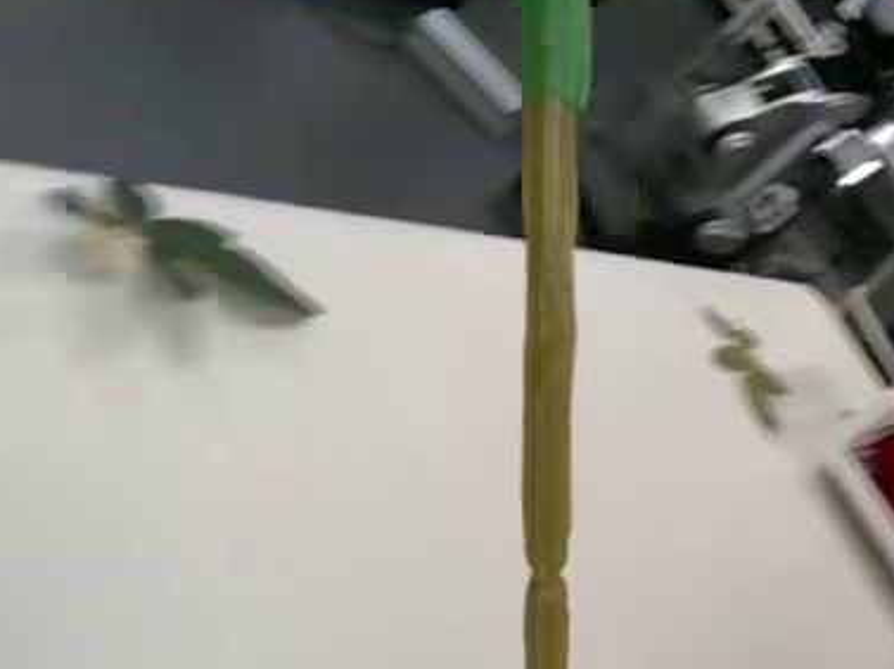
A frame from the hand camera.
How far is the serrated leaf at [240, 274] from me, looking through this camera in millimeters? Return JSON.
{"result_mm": 496}

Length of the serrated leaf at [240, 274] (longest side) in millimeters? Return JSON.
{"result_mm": 62}

